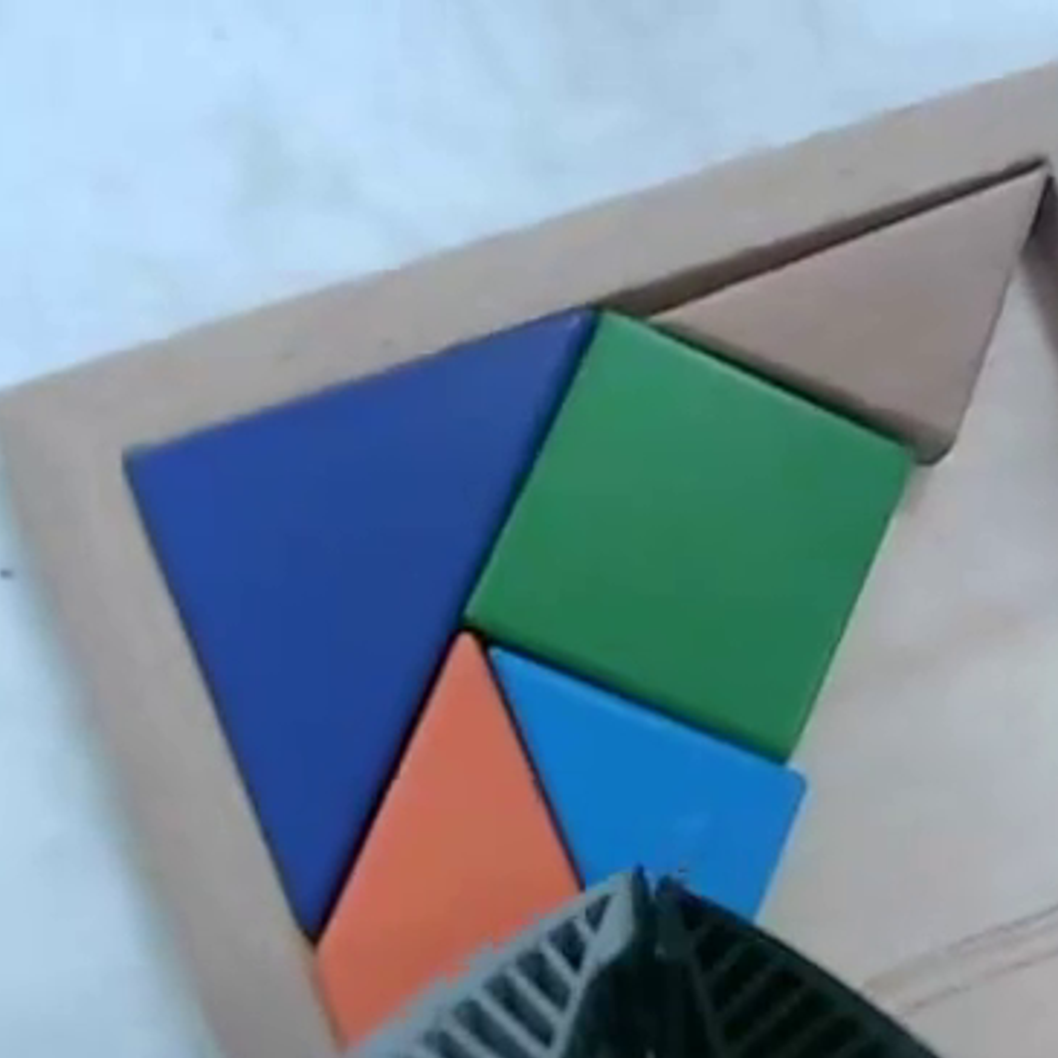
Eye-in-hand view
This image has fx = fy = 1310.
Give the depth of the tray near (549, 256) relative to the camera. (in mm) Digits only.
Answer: 141
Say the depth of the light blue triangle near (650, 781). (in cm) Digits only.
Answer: 13.5
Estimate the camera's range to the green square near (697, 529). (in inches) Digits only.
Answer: 5.4
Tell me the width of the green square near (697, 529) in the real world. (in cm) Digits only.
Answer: 3.6
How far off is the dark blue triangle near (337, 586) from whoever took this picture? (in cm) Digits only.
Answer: 13.2
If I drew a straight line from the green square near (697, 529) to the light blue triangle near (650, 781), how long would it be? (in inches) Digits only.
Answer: 1.1
